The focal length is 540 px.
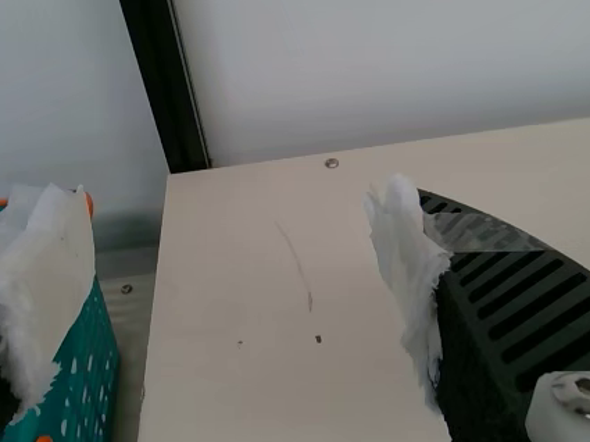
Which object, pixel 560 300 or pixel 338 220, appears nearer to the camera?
pixel 560 300

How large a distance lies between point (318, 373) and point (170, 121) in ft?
0.935

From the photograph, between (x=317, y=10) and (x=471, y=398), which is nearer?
(x=471, y=398)

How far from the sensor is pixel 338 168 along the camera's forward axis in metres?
0.546

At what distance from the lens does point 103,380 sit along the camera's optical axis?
1.638 ft

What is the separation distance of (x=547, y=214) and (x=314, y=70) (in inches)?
10.37

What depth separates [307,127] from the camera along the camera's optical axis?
0.608m

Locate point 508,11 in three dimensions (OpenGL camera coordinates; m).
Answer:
(0.212, 0.207, -0.537)

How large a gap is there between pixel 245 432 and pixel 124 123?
0.363 m

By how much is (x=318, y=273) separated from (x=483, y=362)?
1.225 feet

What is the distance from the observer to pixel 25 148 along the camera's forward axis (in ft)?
1.930

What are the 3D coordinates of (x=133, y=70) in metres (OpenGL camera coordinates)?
(-0.163, 0.153, -0.537)

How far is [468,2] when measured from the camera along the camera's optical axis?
526mm

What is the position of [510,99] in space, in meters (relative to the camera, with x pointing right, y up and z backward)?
(0.239, 0.135, -0.606)

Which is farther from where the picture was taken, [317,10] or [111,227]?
[111,227]

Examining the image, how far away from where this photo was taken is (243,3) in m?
0.504

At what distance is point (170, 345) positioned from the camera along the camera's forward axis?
414 millimetres

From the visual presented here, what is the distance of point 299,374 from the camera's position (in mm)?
389

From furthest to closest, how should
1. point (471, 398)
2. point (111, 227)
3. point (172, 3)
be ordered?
1. point (111, 227)
2. point (172, 3)
3. point (471, 398)

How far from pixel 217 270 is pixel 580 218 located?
1.037 feet

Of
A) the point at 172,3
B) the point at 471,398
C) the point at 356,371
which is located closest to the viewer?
the point at 471,398

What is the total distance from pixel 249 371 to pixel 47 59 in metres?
0.364

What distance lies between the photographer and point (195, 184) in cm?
55.0
